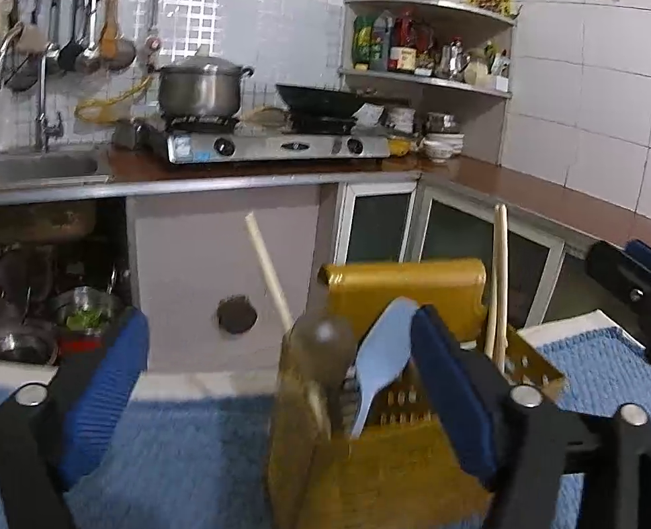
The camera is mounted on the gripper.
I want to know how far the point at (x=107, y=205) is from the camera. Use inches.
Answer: 38.2 inches
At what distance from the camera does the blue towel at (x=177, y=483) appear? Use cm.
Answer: 24.5 centimeters
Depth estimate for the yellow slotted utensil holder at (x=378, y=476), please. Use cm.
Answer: 17.9 centimeters
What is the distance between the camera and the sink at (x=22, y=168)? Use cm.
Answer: 86.1 centimeters
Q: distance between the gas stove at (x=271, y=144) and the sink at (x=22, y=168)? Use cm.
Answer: 69.0 centimeters
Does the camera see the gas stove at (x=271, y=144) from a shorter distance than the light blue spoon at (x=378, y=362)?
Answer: No
